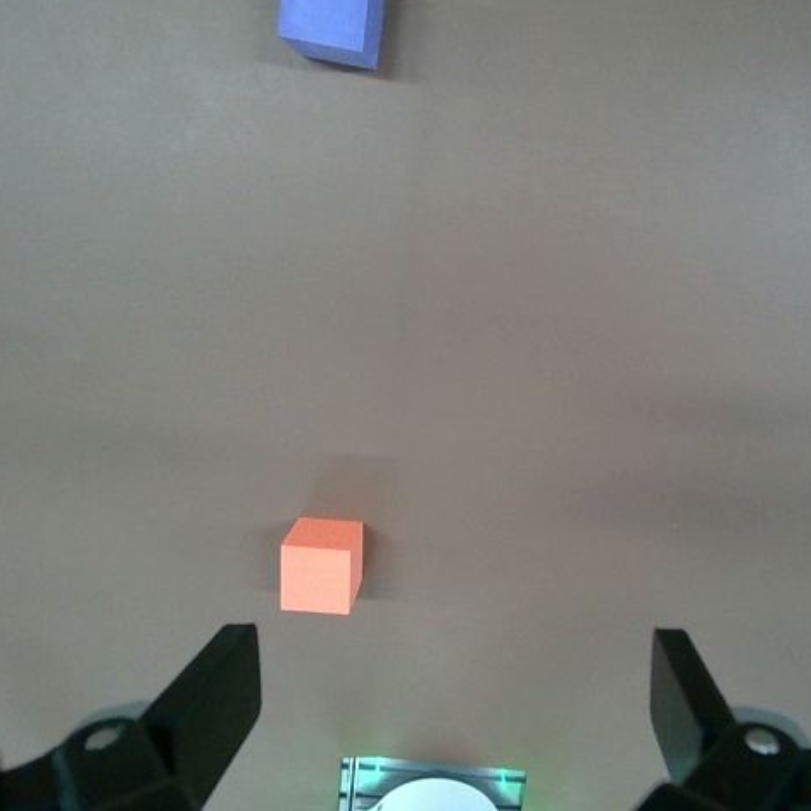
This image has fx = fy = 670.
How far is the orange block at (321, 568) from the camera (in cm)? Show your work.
Actual size ≈ 8.5 cm
Endpoints: (321, 518), (321, 613)
Apparent size = 613 - 518 = 95 px
Depth = focal length * actual size / apparent size = 670 * 8.5 / 95 = 59.9 cm
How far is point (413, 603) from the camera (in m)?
0.649
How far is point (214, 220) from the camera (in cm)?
55.1
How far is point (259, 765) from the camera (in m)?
0.695
